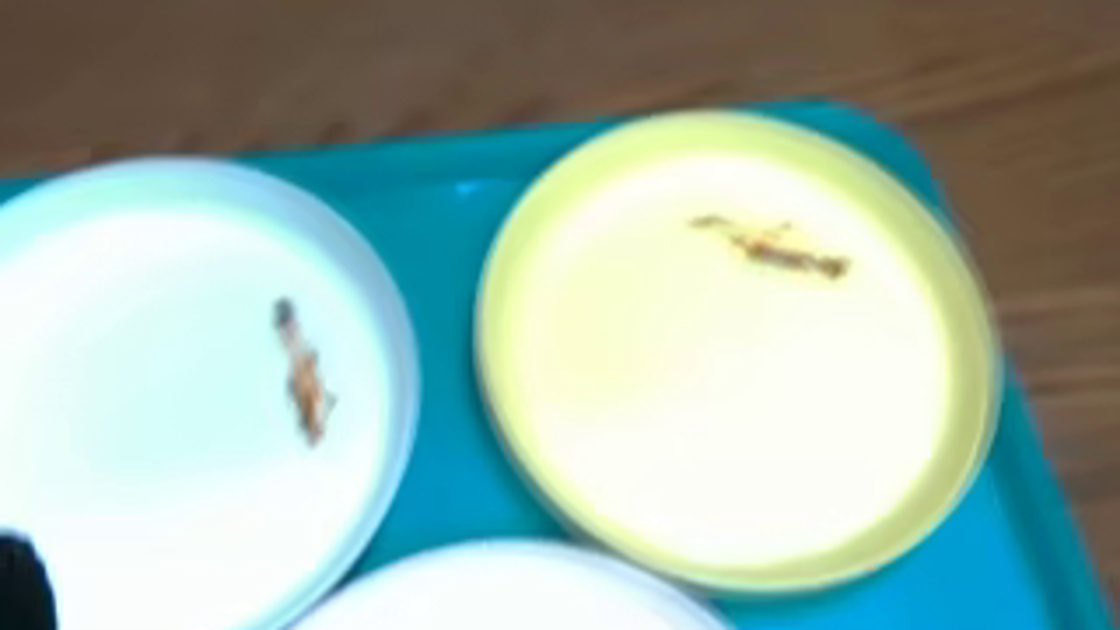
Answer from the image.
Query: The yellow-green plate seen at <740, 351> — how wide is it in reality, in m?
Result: I'd say 0.189 meters.
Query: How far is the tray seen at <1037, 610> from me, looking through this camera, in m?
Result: Roughly 0.385 meters from the viewpoint.
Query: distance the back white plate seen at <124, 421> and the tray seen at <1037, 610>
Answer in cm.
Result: 31.9 centimeters or so.
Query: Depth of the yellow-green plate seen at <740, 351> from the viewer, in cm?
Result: The depth is 42.6 centimeters.
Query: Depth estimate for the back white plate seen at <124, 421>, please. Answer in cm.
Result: 38.9 centimeters from the camera.
